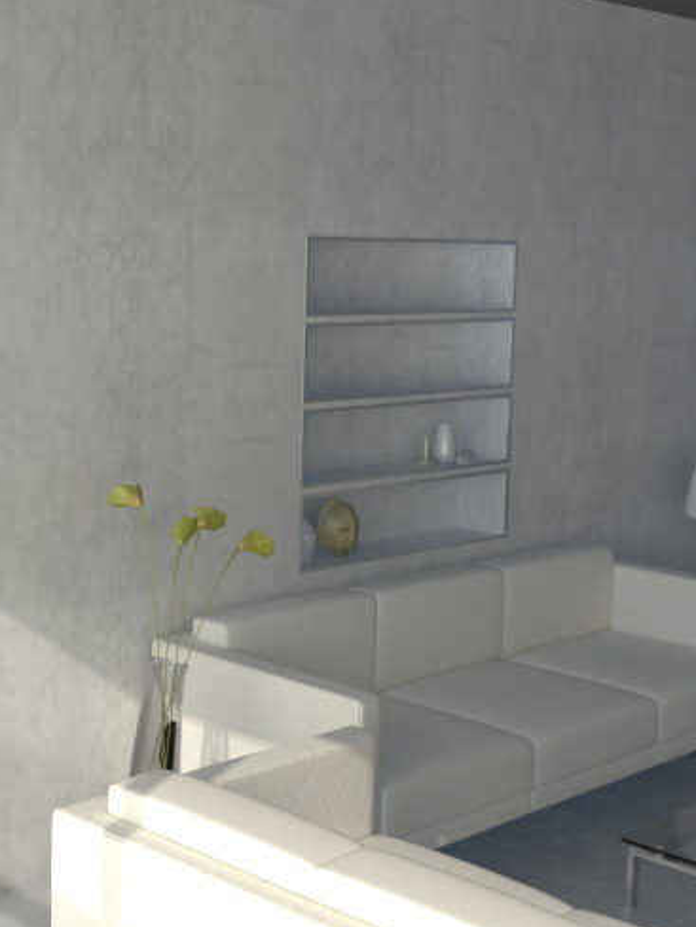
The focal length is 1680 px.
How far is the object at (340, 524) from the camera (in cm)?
518.1
